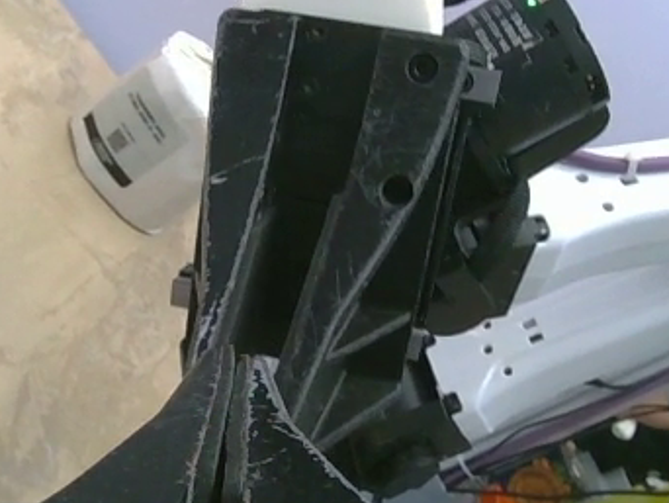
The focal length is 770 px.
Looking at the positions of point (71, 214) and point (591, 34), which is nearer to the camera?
point (71, 214)

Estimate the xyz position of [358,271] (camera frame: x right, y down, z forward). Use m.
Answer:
(0.005, 0.005, 0.180)

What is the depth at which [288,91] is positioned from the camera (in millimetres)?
201

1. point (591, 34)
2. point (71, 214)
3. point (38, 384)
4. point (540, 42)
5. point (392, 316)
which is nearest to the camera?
point (392, 316)

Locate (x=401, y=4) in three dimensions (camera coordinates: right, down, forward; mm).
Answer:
(18, -68, 213)

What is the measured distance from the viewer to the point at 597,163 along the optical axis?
14.72 inches

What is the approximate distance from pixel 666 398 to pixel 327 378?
0.736 meters

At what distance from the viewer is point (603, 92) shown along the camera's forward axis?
10.94 inches

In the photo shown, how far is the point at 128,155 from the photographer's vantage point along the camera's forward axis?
0.538 m

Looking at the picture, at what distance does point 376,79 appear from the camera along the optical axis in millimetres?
195

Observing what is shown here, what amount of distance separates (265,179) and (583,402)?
0.648m

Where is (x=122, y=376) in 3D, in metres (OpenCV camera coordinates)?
(-0.134, 0.078, 0.471)

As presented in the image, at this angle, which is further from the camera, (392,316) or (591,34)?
(591,34)

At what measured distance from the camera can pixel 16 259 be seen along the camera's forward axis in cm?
43.8

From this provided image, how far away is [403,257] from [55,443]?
263 millimetres

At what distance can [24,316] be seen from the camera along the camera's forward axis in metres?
0.419

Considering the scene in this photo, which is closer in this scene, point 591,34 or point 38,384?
point 38,384

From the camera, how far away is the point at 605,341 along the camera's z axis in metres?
0.467

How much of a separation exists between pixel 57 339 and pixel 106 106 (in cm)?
18.8

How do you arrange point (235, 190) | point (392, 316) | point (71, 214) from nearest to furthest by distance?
point (235, 190)
point (392, 316)
point (71, 214)

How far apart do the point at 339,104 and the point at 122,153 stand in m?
0.371

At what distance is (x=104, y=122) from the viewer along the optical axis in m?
0.538

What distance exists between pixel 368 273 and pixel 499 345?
0.322 meters
